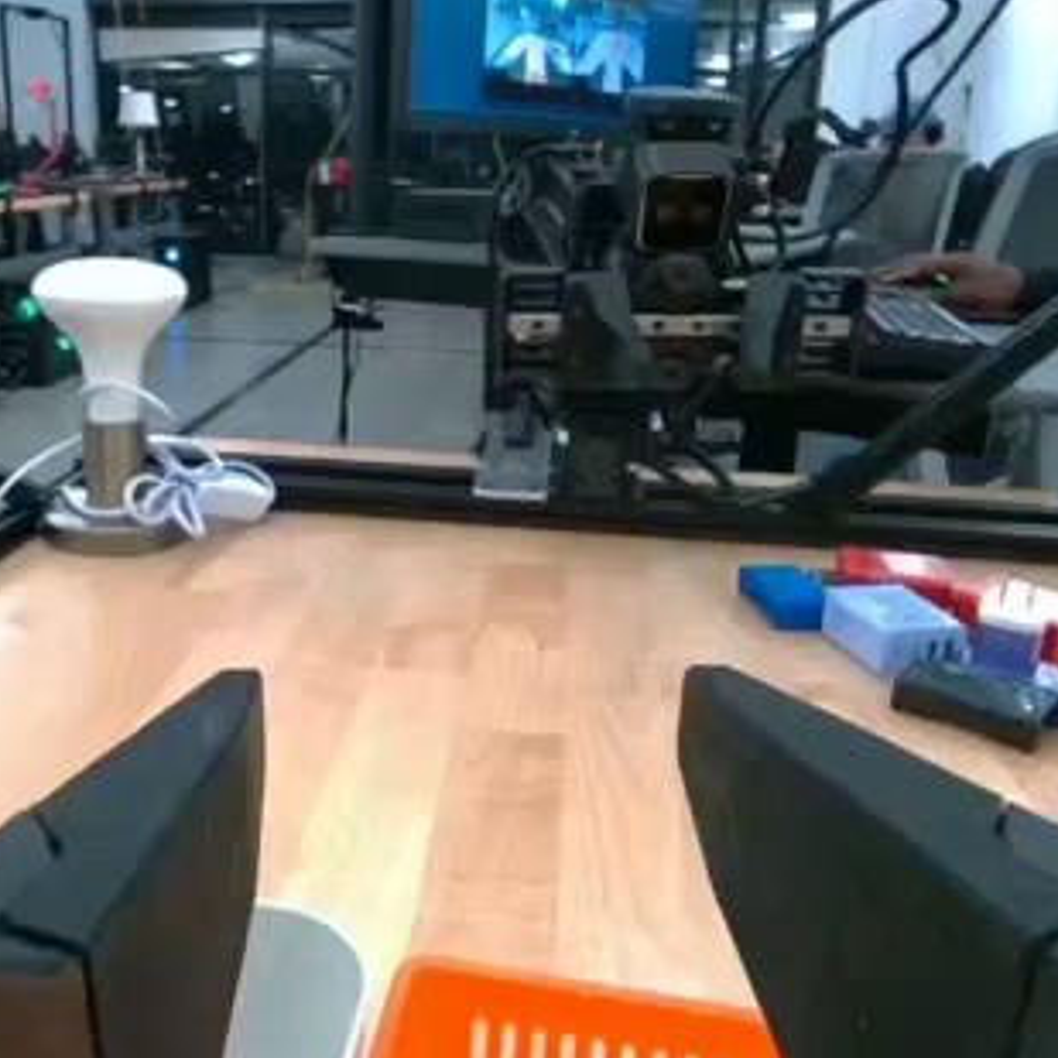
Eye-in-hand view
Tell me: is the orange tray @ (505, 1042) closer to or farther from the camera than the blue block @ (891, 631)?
closer
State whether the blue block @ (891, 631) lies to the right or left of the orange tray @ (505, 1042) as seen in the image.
right
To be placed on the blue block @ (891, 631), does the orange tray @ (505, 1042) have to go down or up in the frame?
up
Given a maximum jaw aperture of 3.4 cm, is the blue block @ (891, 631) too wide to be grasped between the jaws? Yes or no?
yes
